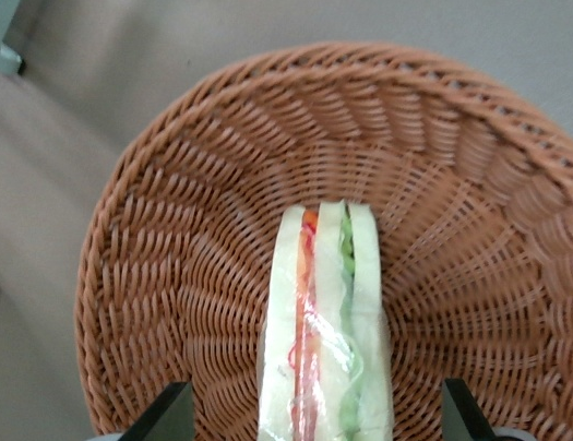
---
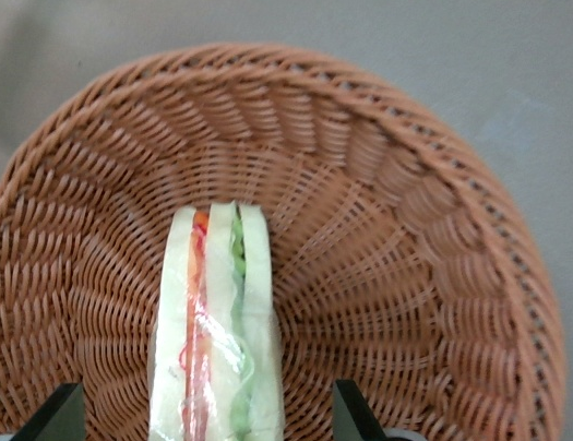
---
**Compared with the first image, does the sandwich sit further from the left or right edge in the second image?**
Right

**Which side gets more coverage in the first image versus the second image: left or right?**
Left

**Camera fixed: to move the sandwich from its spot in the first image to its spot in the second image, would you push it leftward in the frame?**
Yes

